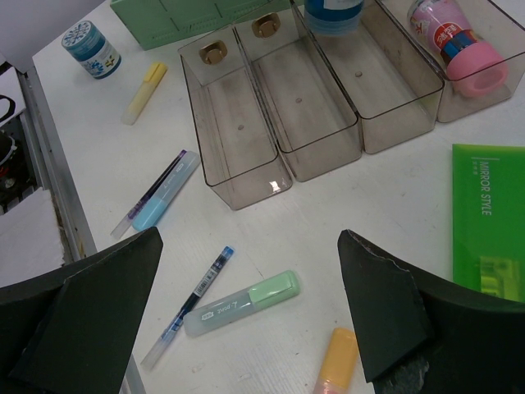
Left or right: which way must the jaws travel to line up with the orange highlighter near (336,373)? Right.
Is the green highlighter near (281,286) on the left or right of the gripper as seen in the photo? Right.
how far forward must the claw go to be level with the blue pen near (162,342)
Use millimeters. 10 mm.
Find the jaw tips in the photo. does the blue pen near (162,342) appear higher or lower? Lower.
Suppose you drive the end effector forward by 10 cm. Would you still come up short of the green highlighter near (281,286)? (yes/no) No.
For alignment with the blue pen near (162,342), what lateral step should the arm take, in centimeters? 9.4 cm to the left.
